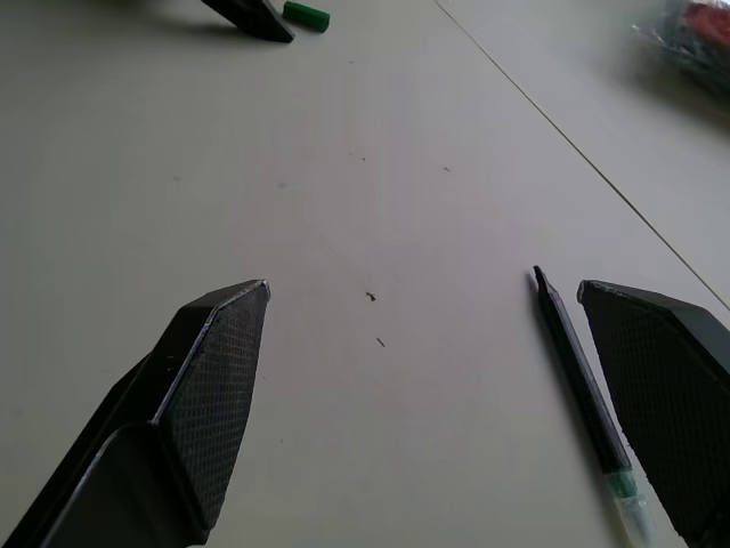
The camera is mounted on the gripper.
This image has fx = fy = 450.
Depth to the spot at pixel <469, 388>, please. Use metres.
roughly 0.191 m
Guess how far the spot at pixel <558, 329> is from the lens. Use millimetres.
roughly 212 mm
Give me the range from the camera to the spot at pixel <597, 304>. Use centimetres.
roughly 9.6 cm
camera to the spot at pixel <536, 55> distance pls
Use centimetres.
roughly 35.0 cm
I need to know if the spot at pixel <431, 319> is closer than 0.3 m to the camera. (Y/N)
Y
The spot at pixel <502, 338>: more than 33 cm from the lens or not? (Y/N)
N
